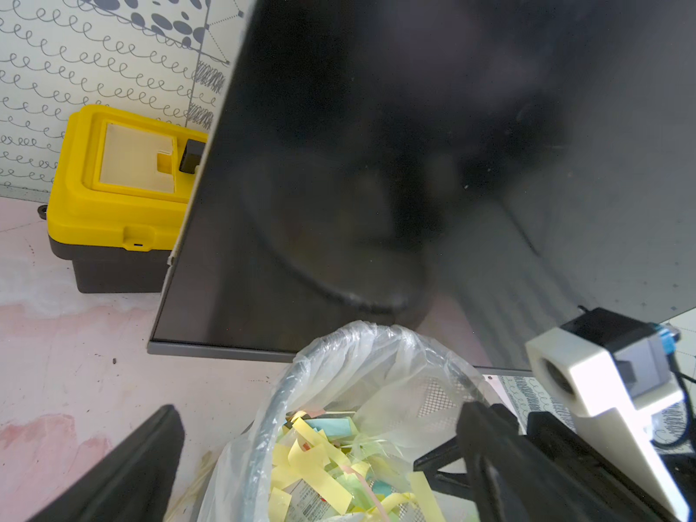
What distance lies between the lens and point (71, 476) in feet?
0.904

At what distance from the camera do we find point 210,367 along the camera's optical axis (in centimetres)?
40.3

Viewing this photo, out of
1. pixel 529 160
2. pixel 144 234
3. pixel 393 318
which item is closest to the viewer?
pixel 529 160

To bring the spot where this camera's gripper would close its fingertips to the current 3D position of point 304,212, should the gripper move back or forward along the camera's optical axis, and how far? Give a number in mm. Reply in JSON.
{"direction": "forward", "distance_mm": 67}

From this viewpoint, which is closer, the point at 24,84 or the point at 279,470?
the point at 279,470

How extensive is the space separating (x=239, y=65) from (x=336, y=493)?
0.328 metres

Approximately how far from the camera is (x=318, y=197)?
0.516 ft

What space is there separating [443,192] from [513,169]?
0.039 m

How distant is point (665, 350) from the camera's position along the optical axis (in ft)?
0.496

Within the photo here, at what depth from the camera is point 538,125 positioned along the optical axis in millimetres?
153

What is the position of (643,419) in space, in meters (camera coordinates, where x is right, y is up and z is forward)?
(0.136, -0.069, 0.151)

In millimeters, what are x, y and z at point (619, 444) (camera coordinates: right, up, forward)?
(134, -86, 161)

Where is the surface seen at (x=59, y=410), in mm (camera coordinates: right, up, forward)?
(-315, -153, 293)

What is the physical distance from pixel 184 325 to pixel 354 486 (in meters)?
0.235

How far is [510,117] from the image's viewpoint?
0.481ft

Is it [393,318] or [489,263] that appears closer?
[489,263]

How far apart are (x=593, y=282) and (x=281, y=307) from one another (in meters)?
0.282

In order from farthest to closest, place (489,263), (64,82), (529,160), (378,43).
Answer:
(64,82) > (489,263) > (529,160) > (378,43)

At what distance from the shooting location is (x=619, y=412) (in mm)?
149

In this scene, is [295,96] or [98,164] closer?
[295,96]

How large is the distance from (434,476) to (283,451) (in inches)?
6.13

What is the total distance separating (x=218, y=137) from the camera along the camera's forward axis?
4.82 inches

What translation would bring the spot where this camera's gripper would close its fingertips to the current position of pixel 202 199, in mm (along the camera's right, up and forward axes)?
(-66, 78, 47)

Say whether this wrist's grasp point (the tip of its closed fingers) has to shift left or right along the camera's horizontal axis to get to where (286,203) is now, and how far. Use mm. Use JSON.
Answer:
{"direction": "left", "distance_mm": 25}

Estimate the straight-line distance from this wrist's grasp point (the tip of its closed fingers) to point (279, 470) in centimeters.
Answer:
24.1

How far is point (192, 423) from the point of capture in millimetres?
357

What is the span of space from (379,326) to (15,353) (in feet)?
1.320
